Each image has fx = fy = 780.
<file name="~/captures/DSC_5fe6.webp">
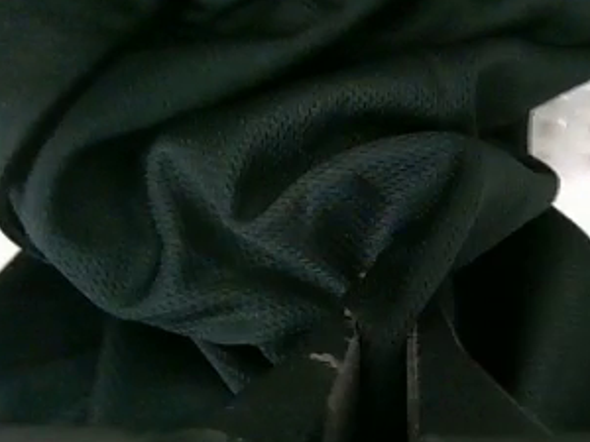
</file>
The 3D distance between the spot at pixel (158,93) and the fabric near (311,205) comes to 47 mm.
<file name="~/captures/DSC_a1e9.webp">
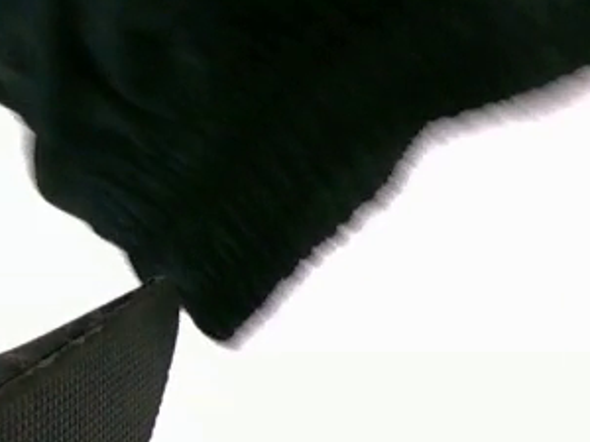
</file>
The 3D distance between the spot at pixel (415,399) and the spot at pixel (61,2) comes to 229 mm.
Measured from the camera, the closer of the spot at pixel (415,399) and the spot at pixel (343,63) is the spot at pixel (343,63).
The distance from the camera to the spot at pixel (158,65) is 172 mm.
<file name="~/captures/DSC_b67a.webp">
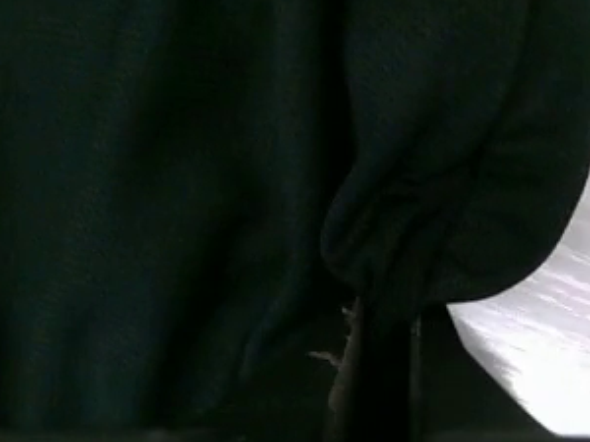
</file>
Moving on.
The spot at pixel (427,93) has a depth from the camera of 142 mm.
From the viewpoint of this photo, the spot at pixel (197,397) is 181 mm away.
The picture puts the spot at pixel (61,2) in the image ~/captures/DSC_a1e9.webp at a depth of 160 mm.
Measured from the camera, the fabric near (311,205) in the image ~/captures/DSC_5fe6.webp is 150 mm away.
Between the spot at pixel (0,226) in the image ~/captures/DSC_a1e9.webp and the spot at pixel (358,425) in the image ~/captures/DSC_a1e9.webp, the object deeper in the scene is the spot at pixel (358,425) in the image ~/captures/DSC_a1e9.webp.
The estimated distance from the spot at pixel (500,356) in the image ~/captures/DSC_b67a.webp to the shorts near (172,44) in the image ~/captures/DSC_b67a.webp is 92 mm.
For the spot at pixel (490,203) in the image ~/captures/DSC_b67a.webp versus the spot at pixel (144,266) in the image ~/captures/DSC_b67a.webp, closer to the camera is the spot at pixel (490,203) in the image ~/captures/DSC_b67a.webp.
